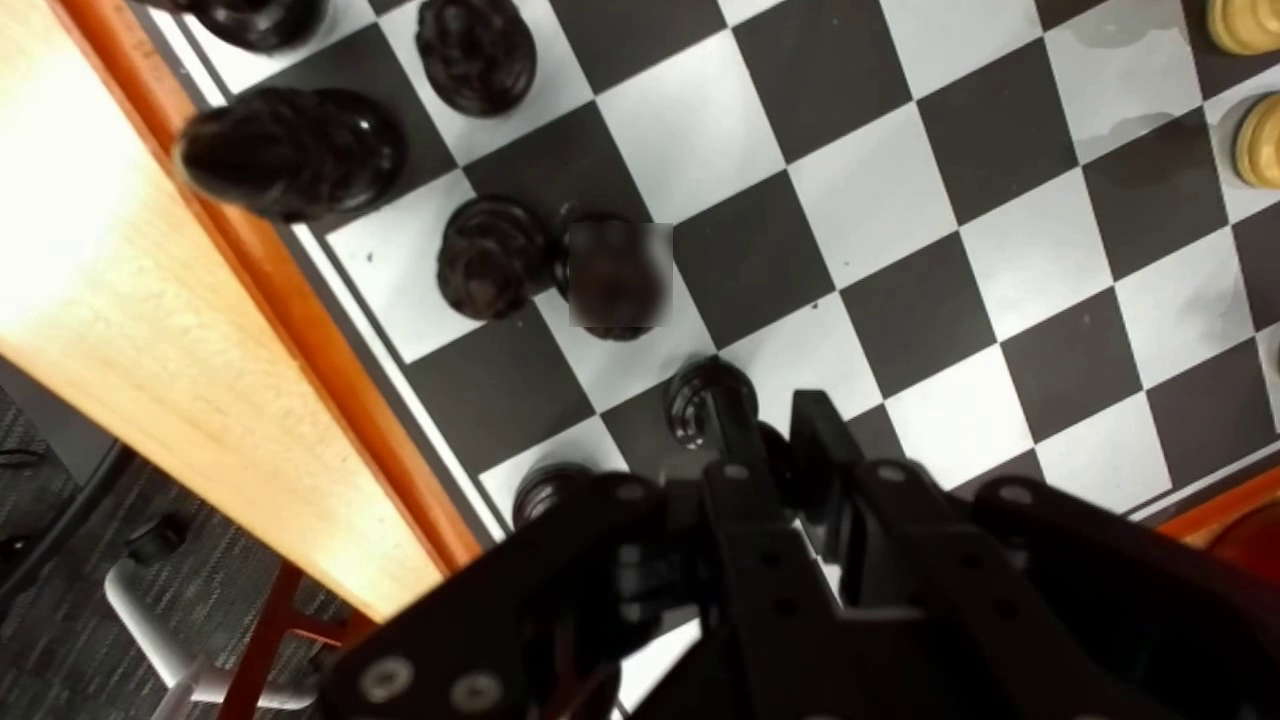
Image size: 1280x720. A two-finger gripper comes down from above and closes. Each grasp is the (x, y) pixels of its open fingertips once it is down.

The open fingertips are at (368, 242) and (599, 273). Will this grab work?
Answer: No

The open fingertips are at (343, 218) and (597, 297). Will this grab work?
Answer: No

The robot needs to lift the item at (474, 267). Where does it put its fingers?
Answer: [[484, 332], [510, 184]]

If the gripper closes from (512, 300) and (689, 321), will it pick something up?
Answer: No

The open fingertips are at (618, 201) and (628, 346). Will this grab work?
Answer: Yes

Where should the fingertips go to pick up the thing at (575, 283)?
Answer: [[605, 170], [613, 375]]

